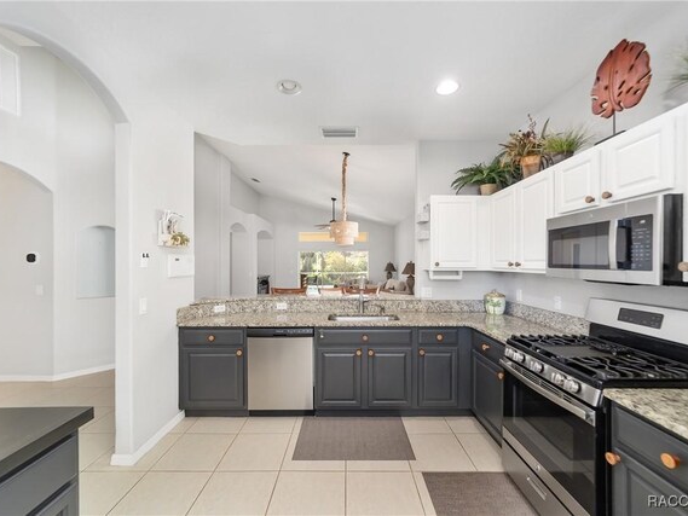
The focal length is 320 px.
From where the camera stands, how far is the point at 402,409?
286cm

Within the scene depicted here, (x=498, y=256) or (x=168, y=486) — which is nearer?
(x=168, y=486)

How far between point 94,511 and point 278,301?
201cm

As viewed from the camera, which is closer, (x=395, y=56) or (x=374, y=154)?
(x=395, y=56)

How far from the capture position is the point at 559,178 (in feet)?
6.72

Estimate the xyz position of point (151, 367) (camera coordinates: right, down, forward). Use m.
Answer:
(-1.50, 0.86, 2.52)

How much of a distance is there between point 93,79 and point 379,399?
124 inches

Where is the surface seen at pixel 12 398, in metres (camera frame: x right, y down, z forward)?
(-3.58, 1.52, 3.52)

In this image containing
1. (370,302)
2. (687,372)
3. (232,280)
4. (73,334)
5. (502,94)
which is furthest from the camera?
(232,280)

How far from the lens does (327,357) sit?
2.87 meters

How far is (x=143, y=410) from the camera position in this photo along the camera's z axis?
2421mm

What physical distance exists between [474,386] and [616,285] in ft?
4.42

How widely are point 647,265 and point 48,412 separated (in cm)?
239

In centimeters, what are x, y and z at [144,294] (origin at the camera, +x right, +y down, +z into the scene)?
(-150, 27, 244)

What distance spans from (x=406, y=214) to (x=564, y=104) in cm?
582

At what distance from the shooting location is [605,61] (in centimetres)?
176

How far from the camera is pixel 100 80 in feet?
6.69

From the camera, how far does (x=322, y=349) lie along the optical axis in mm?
2876

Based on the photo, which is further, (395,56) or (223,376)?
(223,376)

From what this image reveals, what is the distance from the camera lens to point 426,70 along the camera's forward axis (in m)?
2.18

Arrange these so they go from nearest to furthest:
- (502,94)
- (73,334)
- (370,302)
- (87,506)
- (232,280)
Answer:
(87,506) < (502,94) < (370,302) < (73,334) < (232,280)

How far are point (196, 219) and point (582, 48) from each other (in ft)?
14.6

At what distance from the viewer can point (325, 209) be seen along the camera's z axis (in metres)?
10.4
